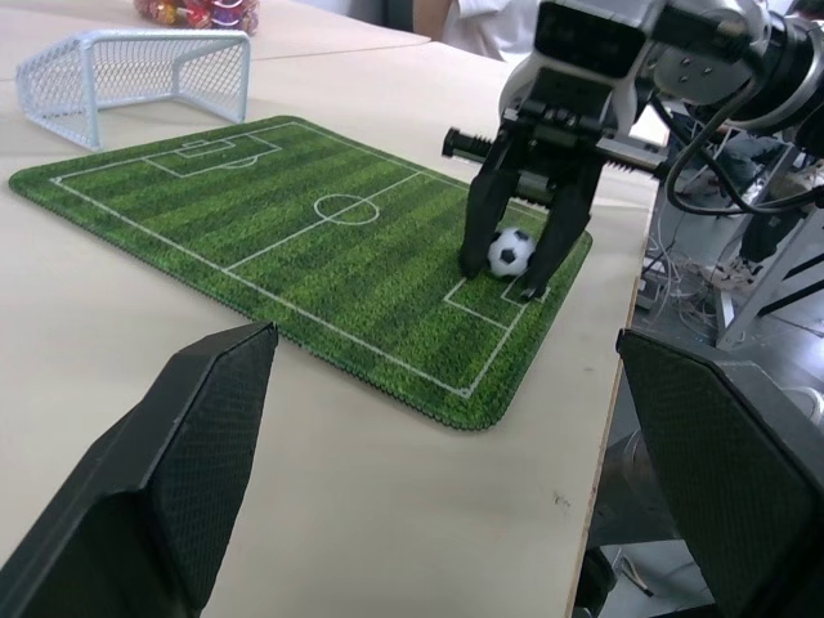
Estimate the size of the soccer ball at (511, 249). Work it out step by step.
Physical size: about 2.3 cm
Edge pixels: (511, 228), (511, 276)
Size in pixels = 276 - 228 = 48 px
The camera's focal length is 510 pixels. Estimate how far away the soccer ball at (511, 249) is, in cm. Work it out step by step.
Distance = focal length * physical size / size in pixels = 510 * 2.3 / 48 = 24.4 cm
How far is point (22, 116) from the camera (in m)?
0.297
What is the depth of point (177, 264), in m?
0.207
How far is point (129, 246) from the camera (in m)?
0.210
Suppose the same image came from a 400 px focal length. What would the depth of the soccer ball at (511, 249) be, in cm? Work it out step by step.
Distance = focal length * physical size / size in pixels = 400 * 2.3 / 48 = 19.2 cm
